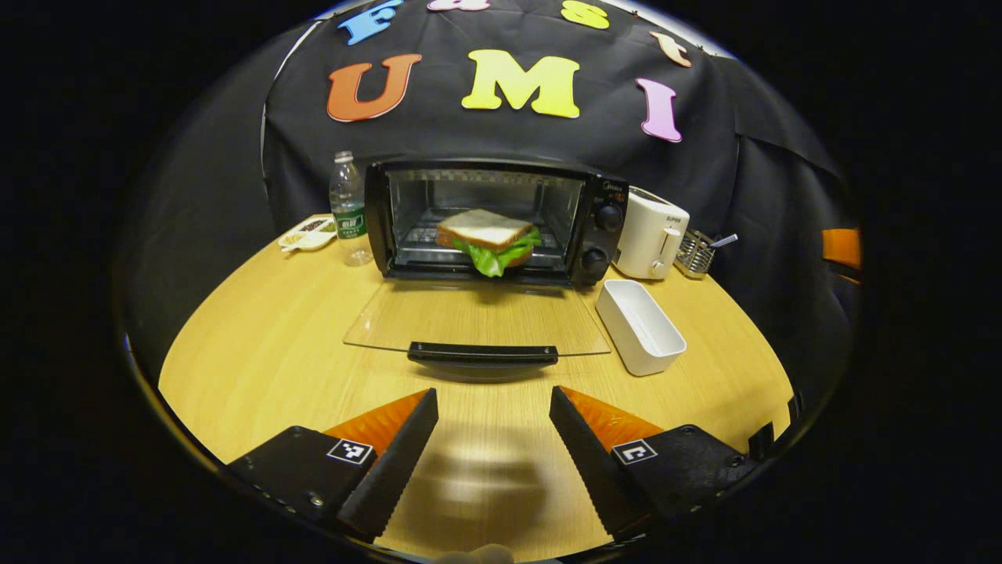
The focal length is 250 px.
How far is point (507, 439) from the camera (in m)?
0.18
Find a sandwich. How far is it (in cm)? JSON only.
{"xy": [495, 237], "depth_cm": 31.5}
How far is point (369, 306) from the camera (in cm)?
30.4
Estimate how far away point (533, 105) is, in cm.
49.7
